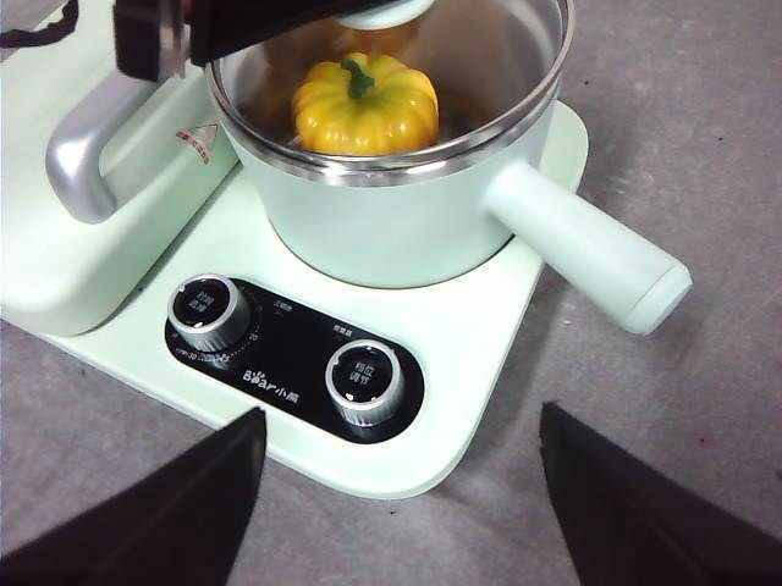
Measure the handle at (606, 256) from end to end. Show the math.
Physical size ≈ 8.4 cm
Opposite edges: (505, 169), (670, 311)
Size in the image = sqrt((670 - 505)^2 + (311 - 169)^2) = 218 px
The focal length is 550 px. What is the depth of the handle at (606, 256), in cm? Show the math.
Distance from the camera = focal length * physical size / size in the image = 550 * 8.4 / 218 = 21.2 cm
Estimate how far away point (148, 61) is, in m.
0.161
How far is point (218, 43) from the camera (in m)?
0.183
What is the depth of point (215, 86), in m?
0.238
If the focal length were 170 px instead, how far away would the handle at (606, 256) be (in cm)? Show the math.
Distance from the camera = focal length * physical size / size in the image = 170 * 8.4 / 218 = 6.6 cm
